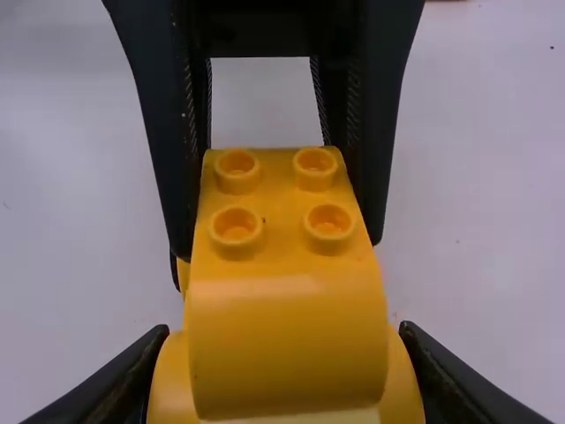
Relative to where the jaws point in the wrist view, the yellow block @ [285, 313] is 0.034 meters up.
